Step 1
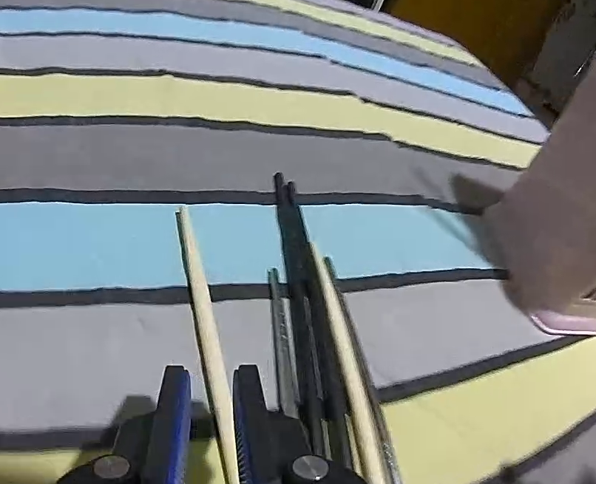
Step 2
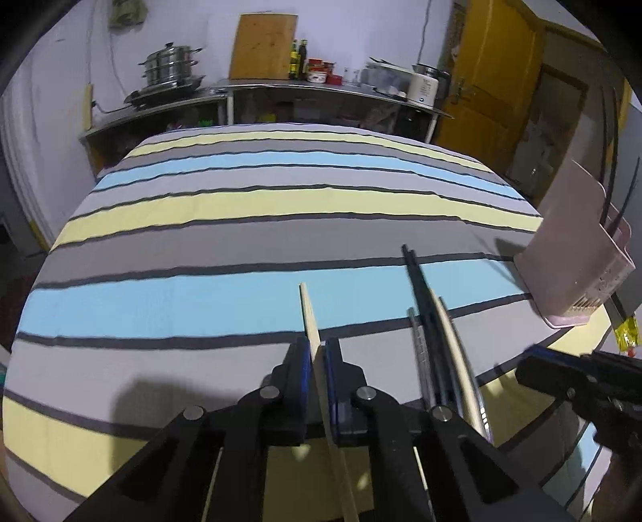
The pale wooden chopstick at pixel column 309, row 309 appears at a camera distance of 14.4 centimeters.
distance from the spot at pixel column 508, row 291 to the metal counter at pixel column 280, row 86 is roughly 105.0 centimeters
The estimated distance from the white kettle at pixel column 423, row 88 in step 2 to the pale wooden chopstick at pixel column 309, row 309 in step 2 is 128.8 centimeters.
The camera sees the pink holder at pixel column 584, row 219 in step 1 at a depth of 21.7 centimeters.
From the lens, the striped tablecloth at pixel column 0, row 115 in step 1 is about 18.6 centimeters away.
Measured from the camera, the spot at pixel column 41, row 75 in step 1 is 21.6 centimeters away.
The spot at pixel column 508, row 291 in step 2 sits 17.7 centimeters from the camera.
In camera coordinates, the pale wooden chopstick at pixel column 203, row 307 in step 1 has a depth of 16.5 centimeters.
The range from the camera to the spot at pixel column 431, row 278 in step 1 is 22.6 centimeters.
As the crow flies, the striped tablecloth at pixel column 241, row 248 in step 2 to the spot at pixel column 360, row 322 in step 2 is 9.6 centimeters.
